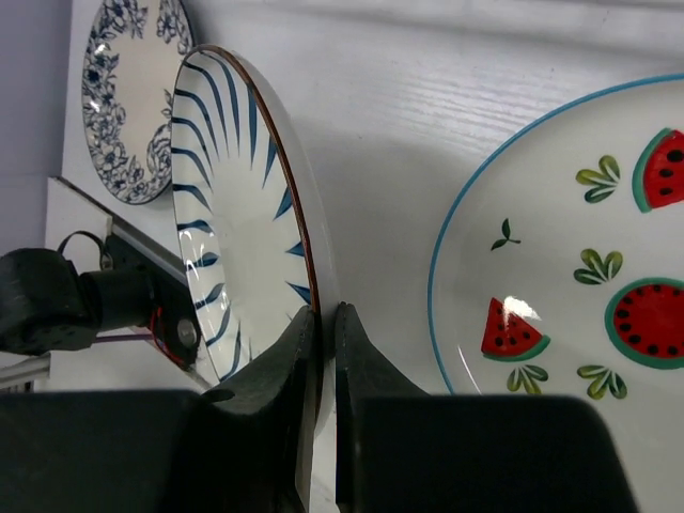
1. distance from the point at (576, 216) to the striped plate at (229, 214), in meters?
0.184 m
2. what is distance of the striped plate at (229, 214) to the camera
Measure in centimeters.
24.4 cm
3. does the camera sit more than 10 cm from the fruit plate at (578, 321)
yes
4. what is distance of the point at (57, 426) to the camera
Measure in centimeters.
3.2 cm
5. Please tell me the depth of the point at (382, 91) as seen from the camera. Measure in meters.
0.270 m
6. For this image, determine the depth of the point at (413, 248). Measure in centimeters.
26.6 cm
